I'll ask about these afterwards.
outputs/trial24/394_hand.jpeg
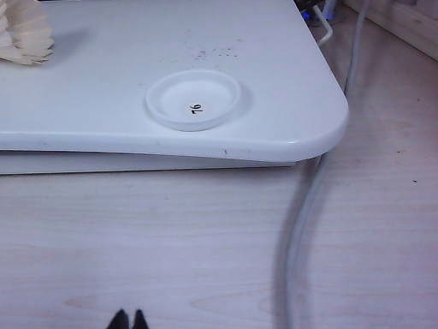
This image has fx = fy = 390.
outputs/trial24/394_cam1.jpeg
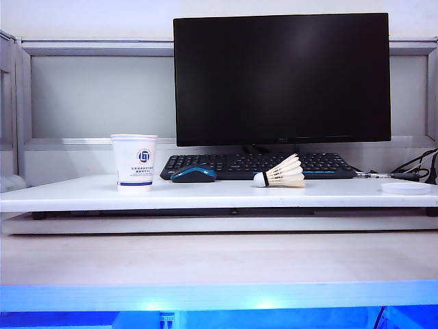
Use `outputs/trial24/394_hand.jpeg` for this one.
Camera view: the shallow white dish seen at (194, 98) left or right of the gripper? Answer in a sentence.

That's right.

